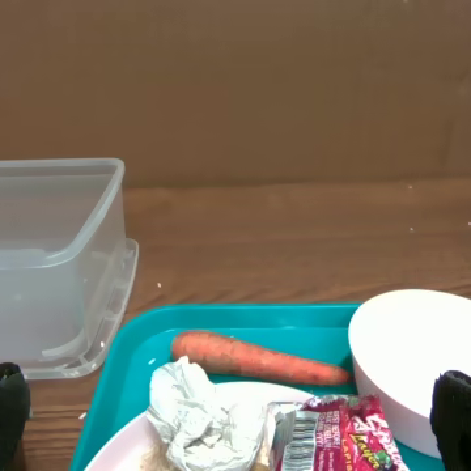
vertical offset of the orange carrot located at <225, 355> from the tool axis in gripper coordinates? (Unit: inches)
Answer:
5 inches down
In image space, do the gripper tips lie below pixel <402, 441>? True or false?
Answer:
false
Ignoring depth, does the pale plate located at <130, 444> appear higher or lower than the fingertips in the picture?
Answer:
lower
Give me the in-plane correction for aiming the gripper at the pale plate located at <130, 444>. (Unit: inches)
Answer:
2 inches left; 6 inches down
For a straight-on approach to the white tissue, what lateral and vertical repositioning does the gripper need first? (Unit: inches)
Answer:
0 inches left; 5 inches down
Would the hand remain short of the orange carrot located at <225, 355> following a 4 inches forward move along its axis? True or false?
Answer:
true
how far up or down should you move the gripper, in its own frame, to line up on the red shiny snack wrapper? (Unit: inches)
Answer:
4 inches down
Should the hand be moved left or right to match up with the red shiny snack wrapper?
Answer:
right
